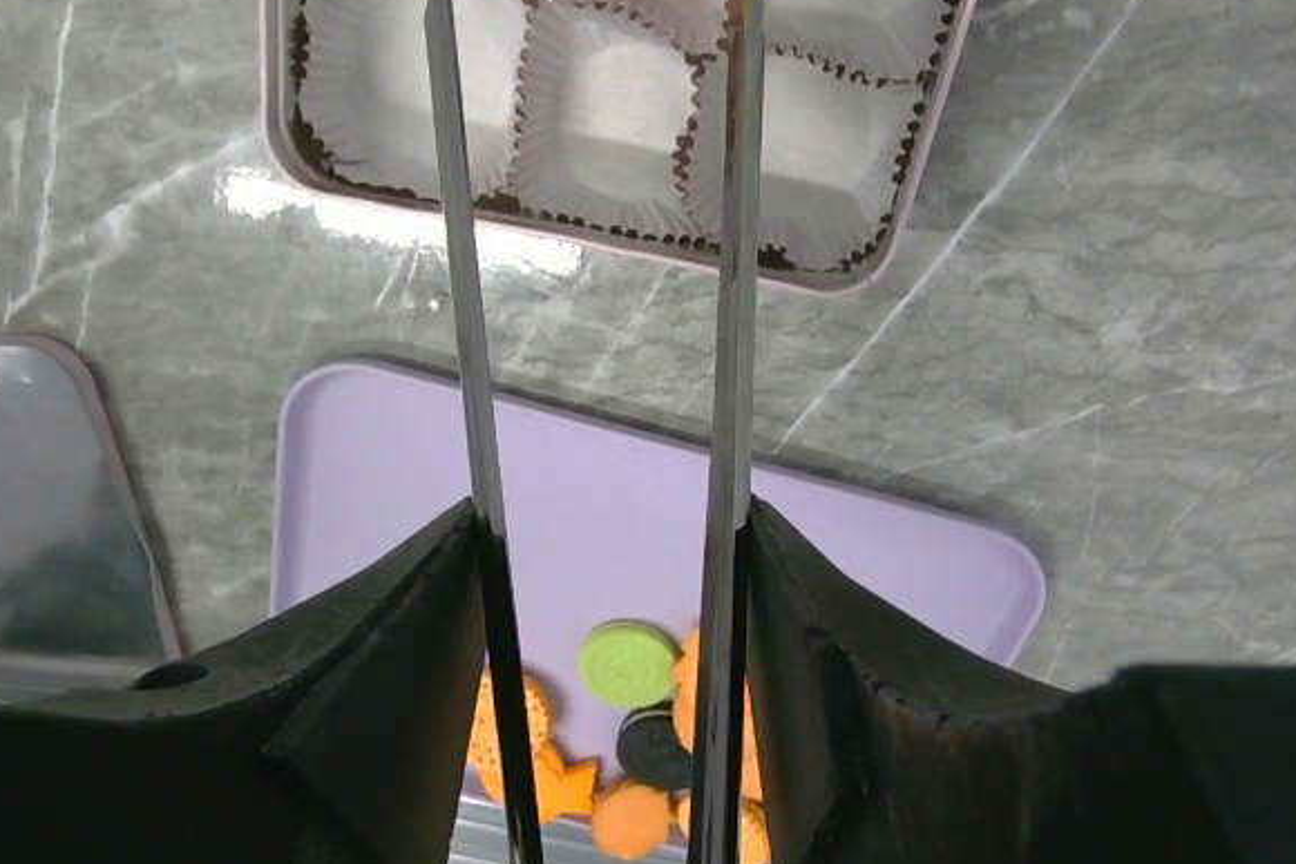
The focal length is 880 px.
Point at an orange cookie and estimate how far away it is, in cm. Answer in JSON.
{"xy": [631, 824], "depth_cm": 41.1}
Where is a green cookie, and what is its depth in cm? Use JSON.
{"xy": [624, 659], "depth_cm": 38.0}
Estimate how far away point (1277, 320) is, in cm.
29.7
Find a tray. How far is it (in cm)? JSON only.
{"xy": [372, 463], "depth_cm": 35.5}
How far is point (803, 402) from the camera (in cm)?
32.8
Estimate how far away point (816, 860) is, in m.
0.082
